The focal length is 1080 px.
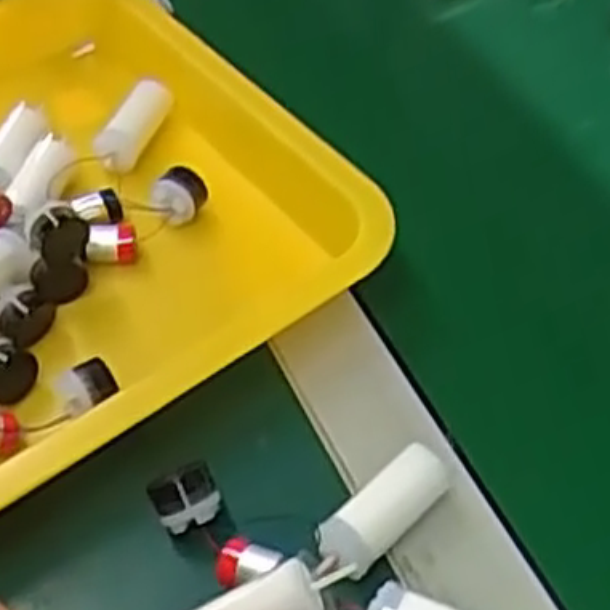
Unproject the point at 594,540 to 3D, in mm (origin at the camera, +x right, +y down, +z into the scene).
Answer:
(195, 158, 728)

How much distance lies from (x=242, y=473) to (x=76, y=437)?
0.063 meters

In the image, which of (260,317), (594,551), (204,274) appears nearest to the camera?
(260,317)

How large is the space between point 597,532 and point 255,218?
392 mm

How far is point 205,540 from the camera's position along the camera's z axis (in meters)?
0.373

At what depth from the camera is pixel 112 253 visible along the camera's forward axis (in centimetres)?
45.5

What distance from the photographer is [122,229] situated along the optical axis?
0.455m

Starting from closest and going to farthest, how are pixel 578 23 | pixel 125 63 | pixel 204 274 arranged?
pixel 204 274 < pixel 125 63 < pixel 578 23

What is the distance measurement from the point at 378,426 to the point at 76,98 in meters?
0.248

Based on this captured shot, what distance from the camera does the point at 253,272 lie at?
1.397 feet

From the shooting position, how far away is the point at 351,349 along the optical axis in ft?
1.378

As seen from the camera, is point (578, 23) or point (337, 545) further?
point (578, 23)

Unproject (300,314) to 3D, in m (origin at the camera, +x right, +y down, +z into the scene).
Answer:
(-0.002, 0.003, 0.401)

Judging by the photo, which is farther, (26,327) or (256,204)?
(256,204)

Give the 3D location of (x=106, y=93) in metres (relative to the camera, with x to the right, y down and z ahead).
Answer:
(-0.099, -0.106, 0.538)

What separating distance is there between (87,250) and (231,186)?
73mm

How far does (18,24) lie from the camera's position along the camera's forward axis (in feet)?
1.822

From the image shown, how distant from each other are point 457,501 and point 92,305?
0.575 feet

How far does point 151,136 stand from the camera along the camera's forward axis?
0.503 meters

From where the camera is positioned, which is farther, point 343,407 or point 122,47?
point 122,47

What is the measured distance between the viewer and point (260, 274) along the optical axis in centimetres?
42.1

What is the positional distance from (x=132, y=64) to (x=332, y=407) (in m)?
0.228

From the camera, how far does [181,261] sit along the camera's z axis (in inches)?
18.18
